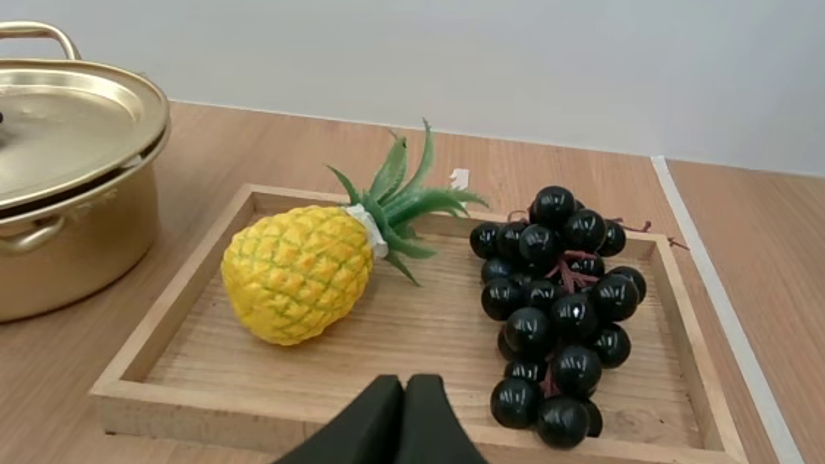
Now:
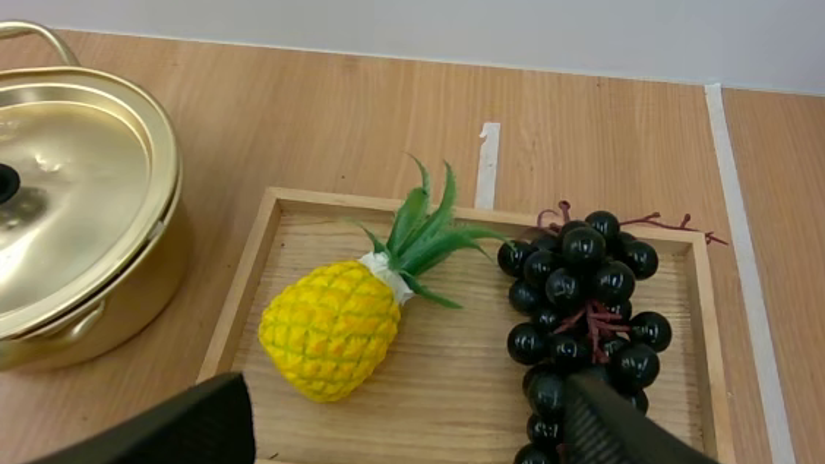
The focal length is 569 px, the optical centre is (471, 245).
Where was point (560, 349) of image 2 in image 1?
[537, 292]
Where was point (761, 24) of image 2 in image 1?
[691, 97]
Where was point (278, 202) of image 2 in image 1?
[253, 196]
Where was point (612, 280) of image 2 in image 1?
[583, 224]
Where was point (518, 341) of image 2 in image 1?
[493, 293]
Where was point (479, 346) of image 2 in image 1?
[450, 319]
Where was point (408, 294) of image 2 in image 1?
[382, 246]
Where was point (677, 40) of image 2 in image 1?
[623, 111]
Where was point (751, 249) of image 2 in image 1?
[711, 265]
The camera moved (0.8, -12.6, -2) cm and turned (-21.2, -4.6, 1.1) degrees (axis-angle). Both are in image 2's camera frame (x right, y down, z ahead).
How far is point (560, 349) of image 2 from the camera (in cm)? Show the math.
Match in image 1: (537, 292)
Lens distortion: small
Without the rotation = (537, 292) rotated by (21.2, 4.6, -1.1) degrees = (587, 74)
Disparity in y = 74 - 349 = -275 px
Pixels from centre = 74 - 245 = -171 px
Depth = (focal length * move down - pixels from centre * move ahead) / disparity = (569 * (-12.6) - (-171) * (-2)) / (-275) = (-7169.4 - 342) / (-275) = -7511.4 / (-275) = 27.3 cm
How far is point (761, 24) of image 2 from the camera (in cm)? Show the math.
Match in image 1: (691, 97)
Lens distortion: small
Without the rotation = (691, 97) rotated by (21.2, 4.6, -1.1) degrees = (791, -184)
Disparity in y = -184 - 24 = -208 px
Pixels from centre = -184 - 245 = -429 px
Depth = (focal length * move down - pixels from centre * move ahead) / disparity = (569 * (-12.6) - (-429) * (-2)) / (-208) = (-7169.4 - 858) / (-208) = -8027.4 / (-208) = 38.6 cm
